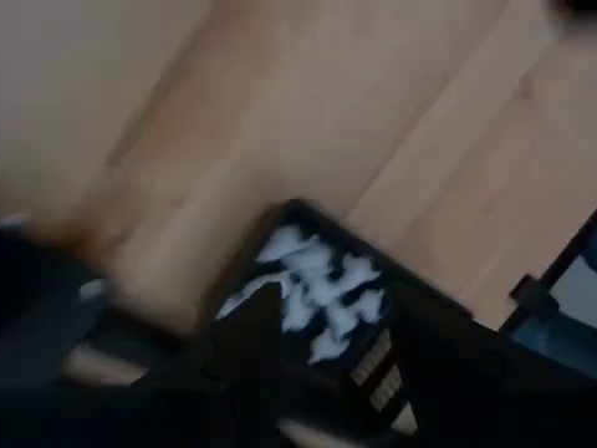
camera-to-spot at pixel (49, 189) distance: 209 mm
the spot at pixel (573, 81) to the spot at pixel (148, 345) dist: 340 mm
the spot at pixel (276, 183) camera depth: 246 mm
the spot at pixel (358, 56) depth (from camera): 234 mm
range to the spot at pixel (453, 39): 248 mm
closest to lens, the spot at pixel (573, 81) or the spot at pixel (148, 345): the spot at pixel (148, 345)
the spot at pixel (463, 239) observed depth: 307 mm
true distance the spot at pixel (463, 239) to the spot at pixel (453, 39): 143 mm
